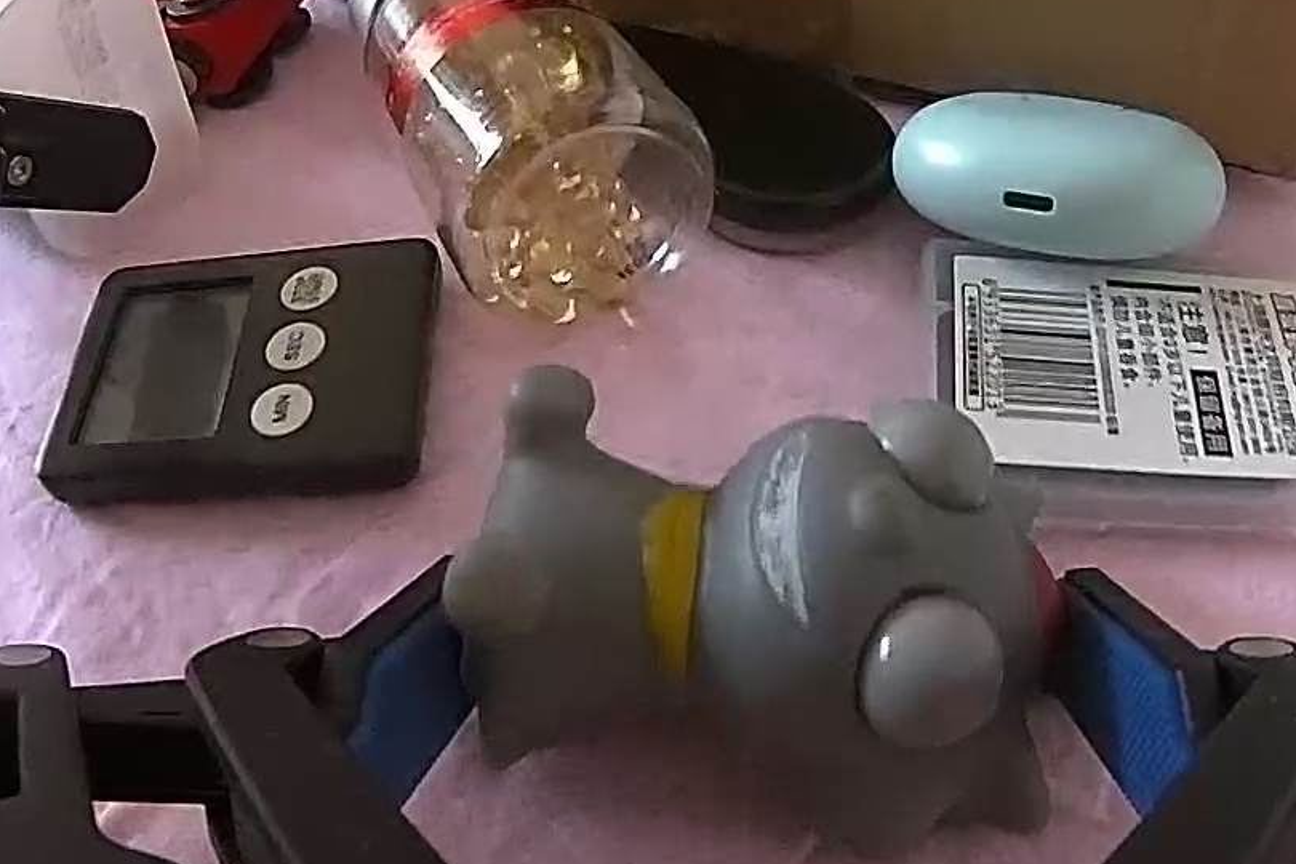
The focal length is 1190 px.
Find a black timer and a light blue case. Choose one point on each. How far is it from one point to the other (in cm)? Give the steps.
Black timer: at (242, 372), depth ≈ 18.2 cm
Light blue case: at (1058, 176), depth ≈ 18.4 cm
Difference in the image plane ≈ 13.6 cm
Depth difference = 18.4 - 18.2 = 0.2 cm
Distance = √(difference in the image plane² + depth difference²) = √(13.6² + 0.2²) = 13.6 cm
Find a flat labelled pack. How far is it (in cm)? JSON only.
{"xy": [1186, 388], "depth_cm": 18.0}
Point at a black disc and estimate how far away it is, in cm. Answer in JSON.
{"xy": [786, 152], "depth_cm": 21.7}
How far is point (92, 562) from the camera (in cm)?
16.4
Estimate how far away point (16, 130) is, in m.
0.151
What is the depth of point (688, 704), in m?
0.121
